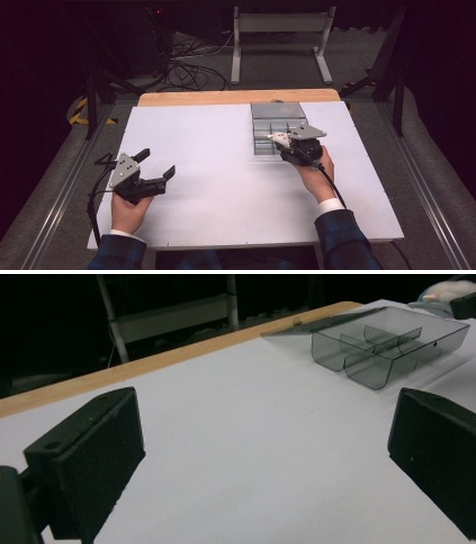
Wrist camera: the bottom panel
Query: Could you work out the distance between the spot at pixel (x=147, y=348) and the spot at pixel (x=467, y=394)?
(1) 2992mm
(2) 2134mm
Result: 2
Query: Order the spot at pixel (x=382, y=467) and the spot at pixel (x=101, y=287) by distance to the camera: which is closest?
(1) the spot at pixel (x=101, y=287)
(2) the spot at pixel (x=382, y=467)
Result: 2
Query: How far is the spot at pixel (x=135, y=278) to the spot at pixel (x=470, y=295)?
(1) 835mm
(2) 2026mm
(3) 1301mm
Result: 2
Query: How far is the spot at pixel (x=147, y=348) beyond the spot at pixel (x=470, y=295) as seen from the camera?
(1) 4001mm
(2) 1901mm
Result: 2
